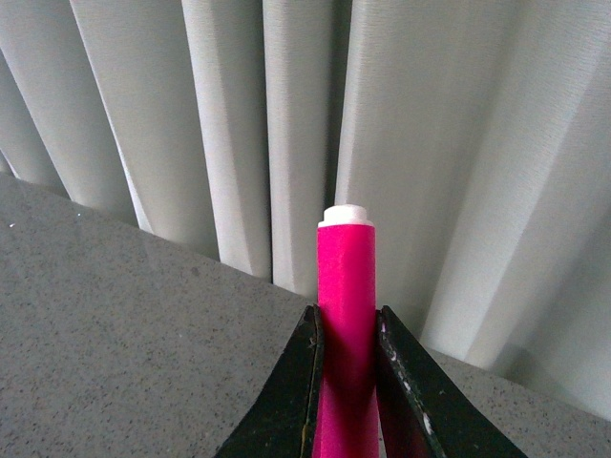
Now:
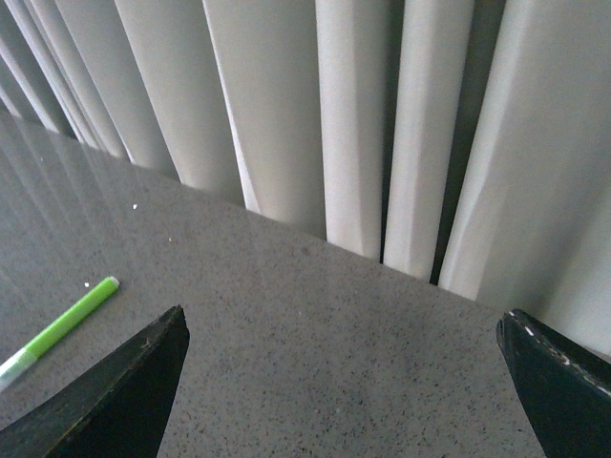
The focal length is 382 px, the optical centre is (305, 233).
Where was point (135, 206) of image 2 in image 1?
[12, 225]
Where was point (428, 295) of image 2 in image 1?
hidden
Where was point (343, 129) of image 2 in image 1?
[219, 150]
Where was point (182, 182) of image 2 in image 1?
[72, 200]
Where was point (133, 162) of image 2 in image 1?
[17, 177]
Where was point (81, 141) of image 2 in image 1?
out of view
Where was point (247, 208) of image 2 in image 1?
[140, 227]
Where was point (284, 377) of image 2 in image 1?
[155, 404]
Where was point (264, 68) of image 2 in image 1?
[144, 86]
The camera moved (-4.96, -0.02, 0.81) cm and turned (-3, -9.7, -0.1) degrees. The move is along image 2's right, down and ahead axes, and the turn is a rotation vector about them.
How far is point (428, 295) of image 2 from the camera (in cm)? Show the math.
In image 1: hidden, so can't triangulate
Depth ≈ 38.0 cm
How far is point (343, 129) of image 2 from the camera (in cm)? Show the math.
In image 1: (219, 150)
Lens distortion: small
Without the rotation = (219, 150) rotated by (3, 9.7, 0.1) degrees = (285, 131)
Parallax in x = 285 − 343 = -58 px
Pixels from centre = 285 − 305 = -20 px
Depth = (focal length × move right − pixels from centre × move ahead) ÷ parallax = (382 × (-4.96) − (-20) × 0.81) ÷ (-58) = (-1894.72 − (-16.2)) ÷ (-58) = -1878.52 ÷ (-58) = 32.4 cm
